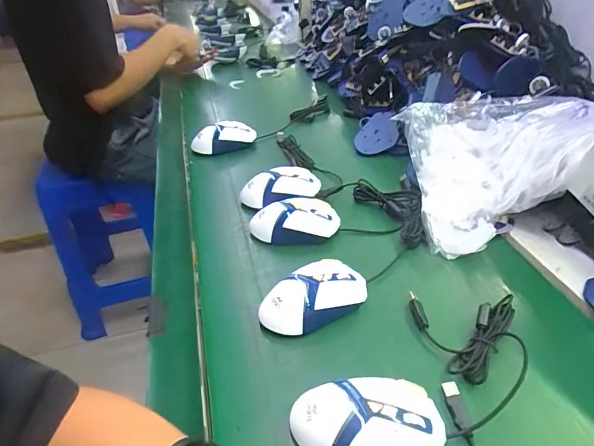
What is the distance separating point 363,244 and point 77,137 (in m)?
0.970

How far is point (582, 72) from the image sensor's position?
0.762m

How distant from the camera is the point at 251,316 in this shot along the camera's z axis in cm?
45.1

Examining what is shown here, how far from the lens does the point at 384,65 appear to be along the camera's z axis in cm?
89.5

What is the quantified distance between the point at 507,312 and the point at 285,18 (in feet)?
5.422

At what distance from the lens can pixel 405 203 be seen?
23.72 inches

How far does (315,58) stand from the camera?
1.302 meters

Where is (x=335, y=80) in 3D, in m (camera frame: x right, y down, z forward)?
(0.106, -0.394, 1.117)

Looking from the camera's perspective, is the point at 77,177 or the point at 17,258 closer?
the point at 77,177

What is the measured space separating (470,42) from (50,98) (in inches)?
43.37

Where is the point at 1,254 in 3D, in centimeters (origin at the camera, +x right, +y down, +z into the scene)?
(-150.9, 16.1, 205.6)

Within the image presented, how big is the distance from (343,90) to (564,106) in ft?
1.722

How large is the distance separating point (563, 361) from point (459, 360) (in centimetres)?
21.3

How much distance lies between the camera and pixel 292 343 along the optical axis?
426 mm

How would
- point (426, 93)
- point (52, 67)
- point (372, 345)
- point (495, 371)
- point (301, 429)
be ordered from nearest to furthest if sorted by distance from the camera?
point (301, 429)
point (495, 371)
point (372, 345)
point (426, 93)
point (52, 67)

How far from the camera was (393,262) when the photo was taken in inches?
20.45

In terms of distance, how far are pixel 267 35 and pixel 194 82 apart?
431mm

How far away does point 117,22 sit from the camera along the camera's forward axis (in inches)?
74.96

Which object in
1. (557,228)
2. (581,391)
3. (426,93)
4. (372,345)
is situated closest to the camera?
(372,345)

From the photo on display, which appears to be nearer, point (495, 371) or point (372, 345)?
point (495, 371)

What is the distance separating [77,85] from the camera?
3.501 ft

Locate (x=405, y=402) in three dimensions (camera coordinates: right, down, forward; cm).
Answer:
(9.0, 14.8, 33.1)

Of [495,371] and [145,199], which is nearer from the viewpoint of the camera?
[495,371]
